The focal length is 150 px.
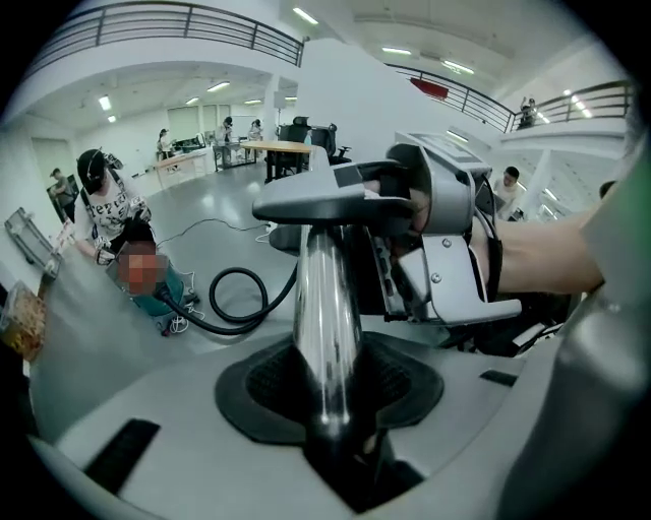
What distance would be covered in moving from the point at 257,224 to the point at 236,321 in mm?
1081

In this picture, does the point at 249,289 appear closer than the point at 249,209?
Yes

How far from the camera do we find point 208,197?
1929 mm

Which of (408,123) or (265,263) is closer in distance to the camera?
(265,263)

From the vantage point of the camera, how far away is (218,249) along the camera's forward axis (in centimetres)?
123.9

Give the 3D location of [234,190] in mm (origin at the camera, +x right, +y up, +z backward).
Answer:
(-1482, 1082, -2183)

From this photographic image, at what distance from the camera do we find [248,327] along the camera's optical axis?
81.0cm

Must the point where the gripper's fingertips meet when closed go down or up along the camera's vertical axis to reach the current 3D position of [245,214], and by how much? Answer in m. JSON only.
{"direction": "up", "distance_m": 0.558}

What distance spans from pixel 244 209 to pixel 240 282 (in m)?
1.146

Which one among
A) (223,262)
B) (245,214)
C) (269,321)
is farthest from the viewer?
(245,214)

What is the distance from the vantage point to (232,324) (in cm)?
82.5

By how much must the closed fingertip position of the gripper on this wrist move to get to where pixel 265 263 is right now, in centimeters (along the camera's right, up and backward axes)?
(-50.0, -0.4, -111.4)

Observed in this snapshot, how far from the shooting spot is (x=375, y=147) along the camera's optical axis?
3.104 metres

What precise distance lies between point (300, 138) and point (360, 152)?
1746mm

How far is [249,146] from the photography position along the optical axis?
126.1cm

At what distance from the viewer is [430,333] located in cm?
98.2

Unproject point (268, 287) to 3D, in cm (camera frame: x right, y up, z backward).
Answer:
(-41.5, -22.7, -106.2)

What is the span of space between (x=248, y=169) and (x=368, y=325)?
3.959m

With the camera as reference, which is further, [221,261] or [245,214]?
[245,214]

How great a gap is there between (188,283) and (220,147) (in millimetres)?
3692

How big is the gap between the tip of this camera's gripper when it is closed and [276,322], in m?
0.916

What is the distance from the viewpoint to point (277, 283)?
110.1 centimetres

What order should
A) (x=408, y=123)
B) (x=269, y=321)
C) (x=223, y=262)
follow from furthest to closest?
1. (x=408, y=123)
2. (x=223, y=262)
3. (x=269, y=321)

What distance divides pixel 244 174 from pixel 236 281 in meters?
2.874

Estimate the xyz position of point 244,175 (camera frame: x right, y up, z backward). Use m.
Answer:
(-1.700, 1.719, -2.801)

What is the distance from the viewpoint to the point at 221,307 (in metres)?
0.886

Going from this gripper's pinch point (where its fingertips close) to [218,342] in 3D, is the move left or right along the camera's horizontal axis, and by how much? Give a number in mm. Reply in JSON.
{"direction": "left", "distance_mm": 637}
